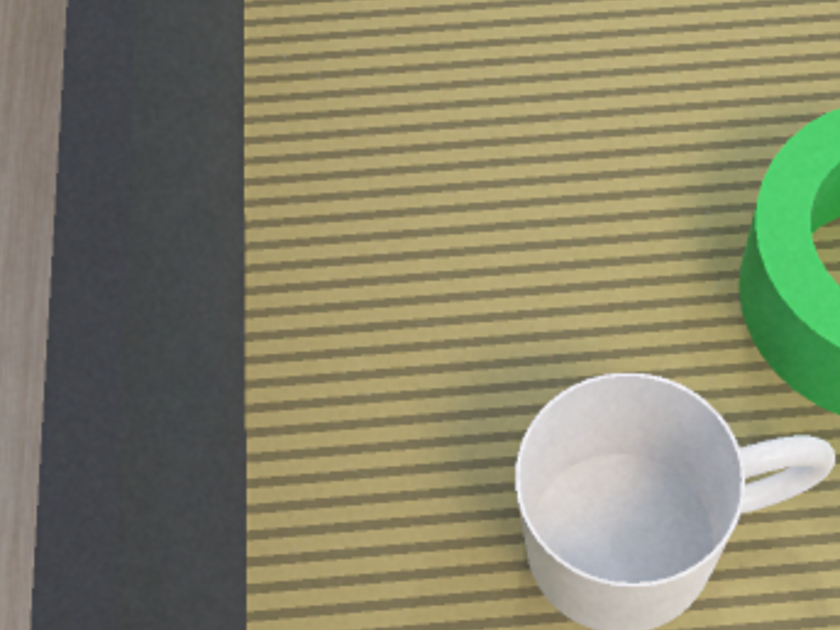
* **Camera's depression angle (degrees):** 61 deg
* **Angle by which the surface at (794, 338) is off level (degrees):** 90 deg
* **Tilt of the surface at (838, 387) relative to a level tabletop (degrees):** 90 deg
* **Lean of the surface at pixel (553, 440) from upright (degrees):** 2 deg
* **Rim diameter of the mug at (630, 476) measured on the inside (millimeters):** 72 millimeters
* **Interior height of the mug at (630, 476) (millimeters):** 62 millimeters
